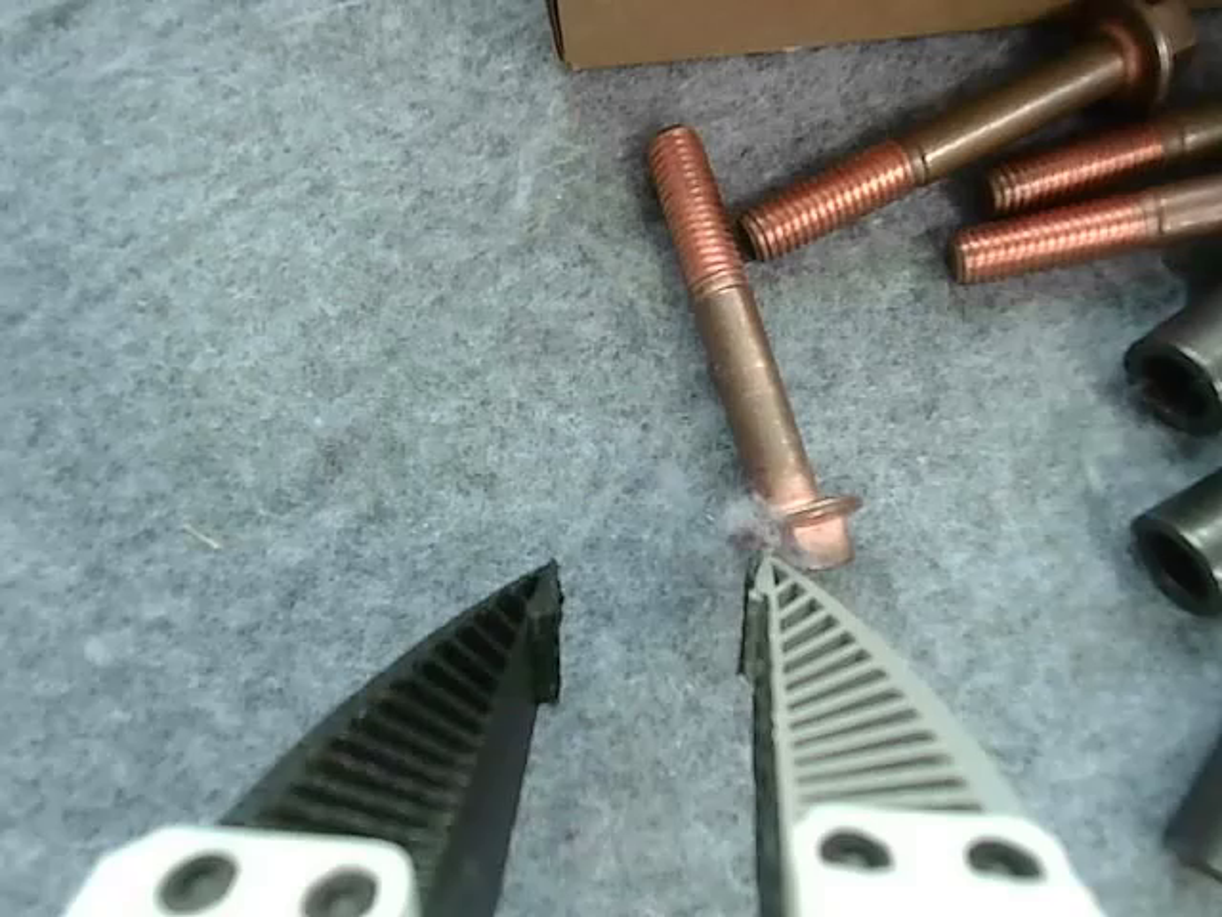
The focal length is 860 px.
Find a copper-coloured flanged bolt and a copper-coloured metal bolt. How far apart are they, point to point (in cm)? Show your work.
Copper-coloured flanged bolt: pixel (745, 371), depth ~ 13.3 cm
Copper-coloured metal bolt: pixel (1089, 230), depth ~ 13.4 cm
Difference across the image ~ 5.8 cm
Depth difference = 13.4 - 13.3 = 0.1 cm
Distance = sqrt(difference across the image**2 + depth difference**2) = sqrt(5.8**2 + 0.1**2) = 5.8 cm
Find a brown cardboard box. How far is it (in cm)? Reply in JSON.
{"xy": [600, 33], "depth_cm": 13.9}
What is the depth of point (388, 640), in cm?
13.9
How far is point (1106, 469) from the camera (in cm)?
13.9
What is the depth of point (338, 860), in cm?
7.4
